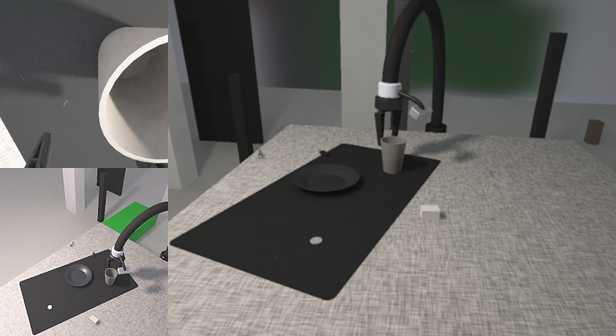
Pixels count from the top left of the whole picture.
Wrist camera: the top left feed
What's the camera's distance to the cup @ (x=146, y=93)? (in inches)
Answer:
6.0 in
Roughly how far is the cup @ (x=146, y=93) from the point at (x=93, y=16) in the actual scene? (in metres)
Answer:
0.082 m
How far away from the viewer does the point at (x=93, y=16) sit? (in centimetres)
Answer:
15.4 cm
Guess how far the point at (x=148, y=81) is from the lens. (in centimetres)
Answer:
16.0 cm
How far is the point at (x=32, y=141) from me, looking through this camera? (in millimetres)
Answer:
214 mm
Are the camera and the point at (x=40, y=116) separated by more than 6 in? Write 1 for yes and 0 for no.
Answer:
1
